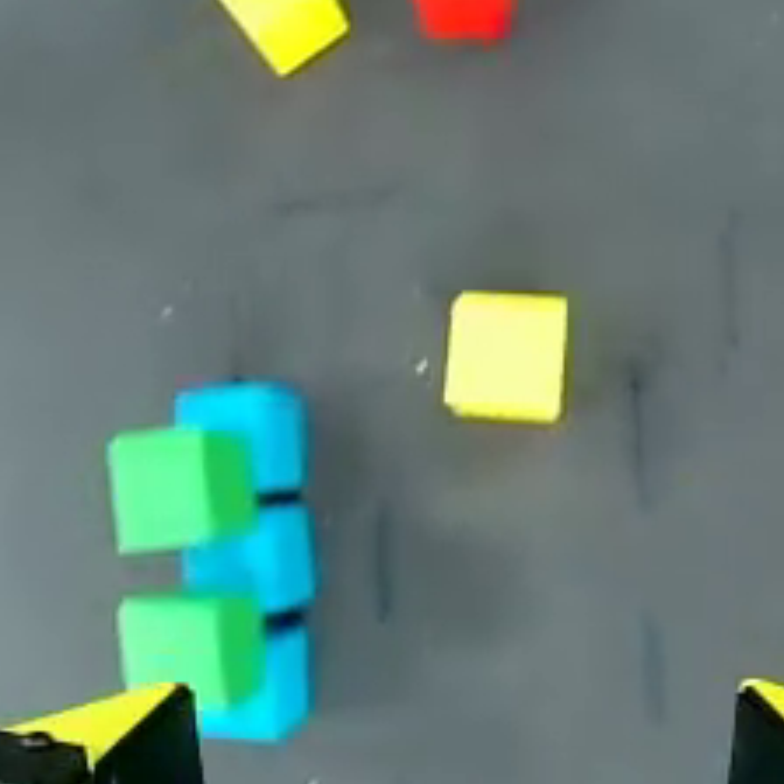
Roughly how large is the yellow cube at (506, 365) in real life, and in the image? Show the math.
Physical span ≈ 3.6 cm
Edges: (503, 420), (511, 291)
Span in the image = √((511 − 503)² + (420 − 291)²) = 129 px
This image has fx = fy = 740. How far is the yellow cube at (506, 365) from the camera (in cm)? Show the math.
Depth = focal length × physical span ÷ span in the image = 740 × 3.6 ÷ 129 = 20.7 cm
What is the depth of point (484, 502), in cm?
23.0
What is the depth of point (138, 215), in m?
0.248
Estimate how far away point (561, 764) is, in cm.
22.2
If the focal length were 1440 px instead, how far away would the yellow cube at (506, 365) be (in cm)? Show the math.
Depth = focal length × physical span ÷ span in the image = 1440 × 3.6 ÷ 129 = 40.2 cm
